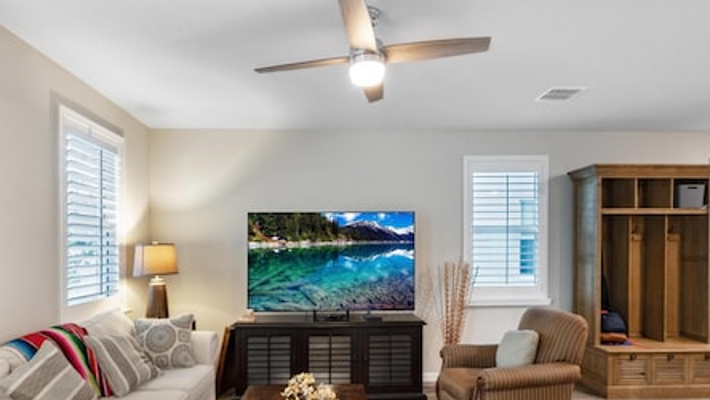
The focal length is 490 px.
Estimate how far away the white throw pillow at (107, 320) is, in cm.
350.8
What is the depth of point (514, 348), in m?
3.564
